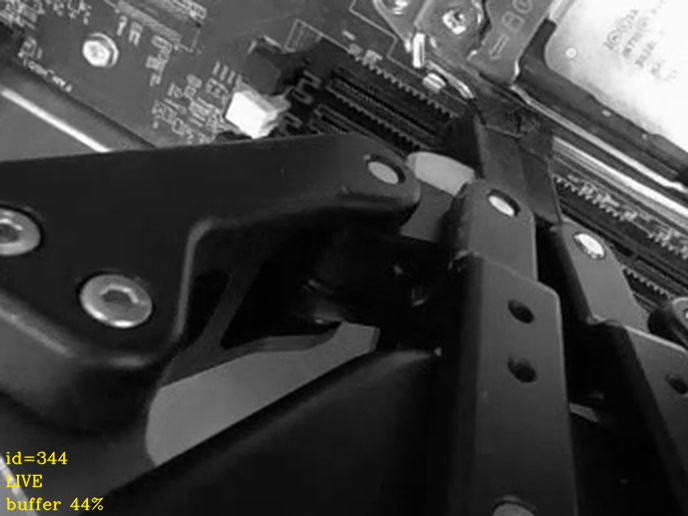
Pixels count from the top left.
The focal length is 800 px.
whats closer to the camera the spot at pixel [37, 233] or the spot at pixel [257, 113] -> the spot at pixel [37, 233]
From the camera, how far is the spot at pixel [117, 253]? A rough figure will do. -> 3 in
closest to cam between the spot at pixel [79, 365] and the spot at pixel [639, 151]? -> the spot at pixel [79, 365]
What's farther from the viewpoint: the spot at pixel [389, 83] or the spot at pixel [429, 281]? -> the spot at pixel [389, 83]
